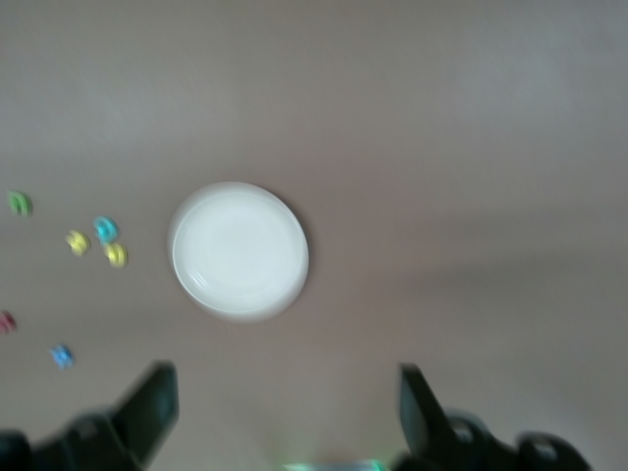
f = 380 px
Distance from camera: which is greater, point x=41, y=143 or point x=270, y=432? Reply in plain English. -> Looks like point x=270, y=432.
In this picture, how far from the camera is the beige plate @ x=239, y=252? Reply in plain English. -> It's about 57.4 cm away.
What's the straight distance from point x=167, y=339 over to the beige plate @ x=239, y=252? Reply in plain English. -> It's about 19.4 cm.
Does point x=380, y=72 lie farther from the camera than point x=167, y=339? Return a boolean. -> False
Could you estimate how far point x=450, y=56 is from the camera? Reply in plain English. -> The depth is 51.4 cm.
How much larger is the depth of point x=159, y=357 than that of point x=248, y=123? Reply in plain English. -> By about 8.6 cm.
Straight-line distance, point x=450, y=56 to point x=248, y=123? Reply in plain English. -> Somewhere around 29.3 cm.
